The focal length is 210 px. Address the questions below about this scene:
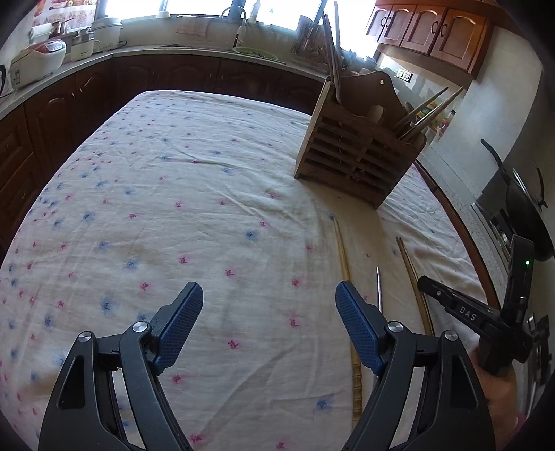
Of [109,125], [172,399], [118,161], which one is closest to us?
[172,399]

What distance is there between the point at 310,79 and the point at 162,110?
3.367 ft

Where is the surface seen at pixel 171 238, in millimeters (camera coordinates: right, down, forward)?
(-83, 9, 173)

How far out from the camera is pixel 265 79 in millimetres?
1005

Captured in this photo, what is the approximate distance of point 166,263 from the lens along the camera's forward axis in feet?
0.516

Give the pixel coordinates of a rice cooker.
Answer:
[37,58]

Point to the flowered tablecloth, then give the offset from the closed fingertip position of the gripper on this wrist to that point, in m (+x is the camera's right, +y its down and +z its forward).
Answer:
(173,207), offset (-0.091, -0.054, 0.064)

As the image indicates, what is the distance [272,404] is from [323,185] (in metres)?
0.267

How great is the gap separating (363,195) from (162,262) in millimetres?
271

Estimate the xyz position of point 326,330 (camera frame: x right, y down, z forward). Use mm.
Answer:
(49, 85, 158)

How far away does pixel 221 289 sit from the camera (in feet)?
0.519

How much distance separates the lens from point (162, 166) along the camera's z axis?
0.229 metres

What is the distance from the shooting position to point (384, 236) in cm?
26.1

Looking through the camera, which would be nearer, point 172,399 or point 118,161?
point 172,399

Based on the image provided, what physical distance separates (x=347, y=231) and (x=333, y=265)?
0.060 m

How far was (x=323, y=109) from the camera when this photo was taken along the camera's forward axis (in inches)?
8.34

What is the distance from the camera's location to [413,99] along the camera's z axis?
1022 mm

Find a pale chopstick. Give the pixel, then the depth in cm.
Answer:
(347,271), 20.1 cm

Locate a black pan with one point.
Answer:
[520,207]

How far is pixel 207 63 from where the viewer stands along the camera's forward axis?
2.934 feet

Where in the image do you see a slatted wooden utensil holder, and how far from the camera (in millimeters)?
(350, 156), 249 millimeters

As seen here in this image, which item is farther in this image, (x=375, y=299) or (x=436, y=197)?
(x=436, y=197)
